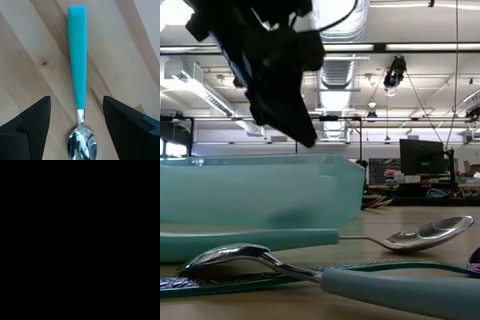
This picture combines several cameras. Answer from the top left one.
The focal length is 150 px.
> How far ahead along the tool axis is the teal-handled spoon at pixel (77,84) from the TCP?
2.1 inches
